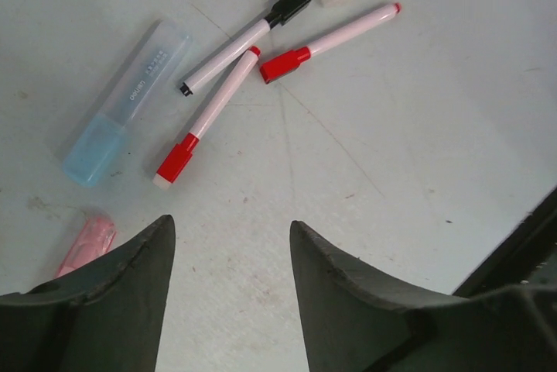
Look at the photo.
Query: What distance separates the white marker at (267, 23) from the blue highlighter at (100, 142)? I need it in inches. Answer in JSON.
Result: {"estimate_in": 5.1}
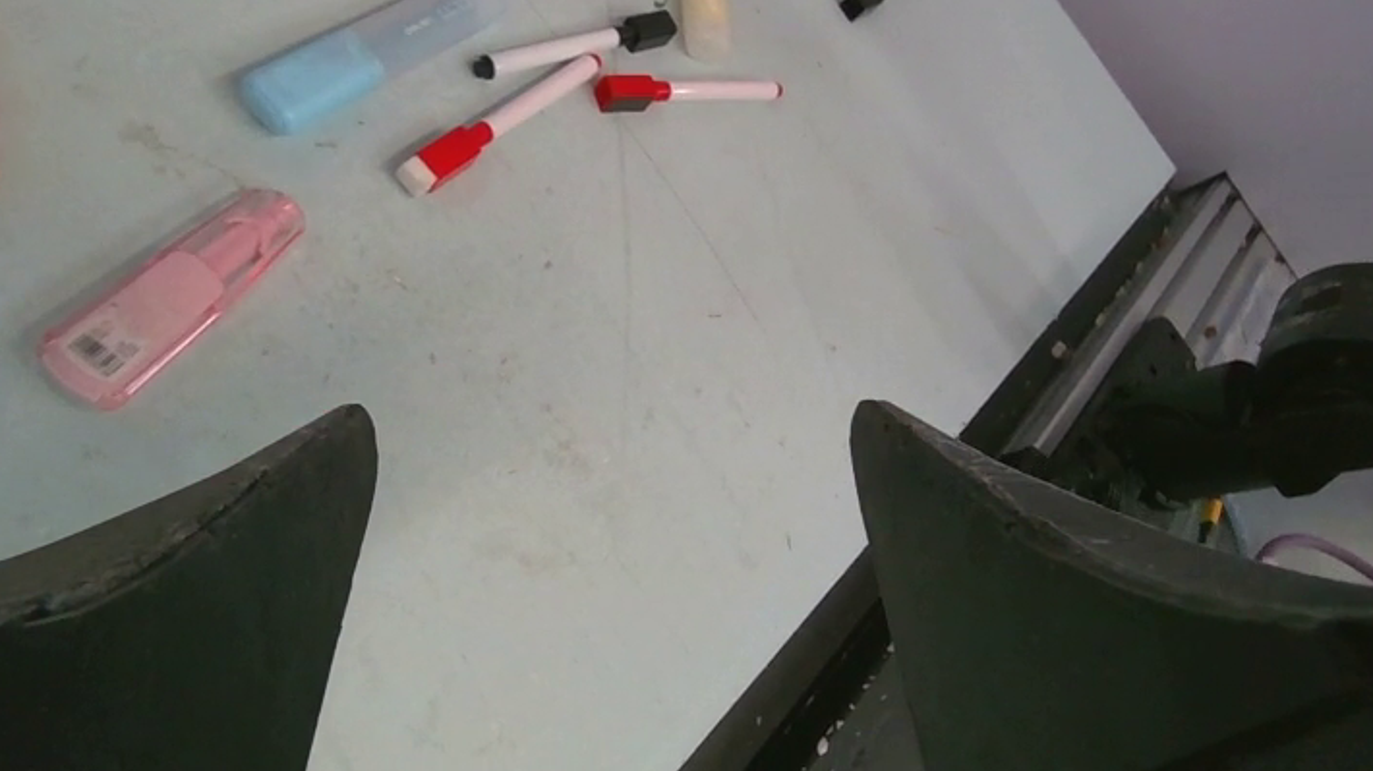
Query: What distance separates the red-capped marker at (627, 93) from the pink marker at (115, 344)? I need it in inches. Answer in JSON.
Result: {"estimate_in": 8.5}
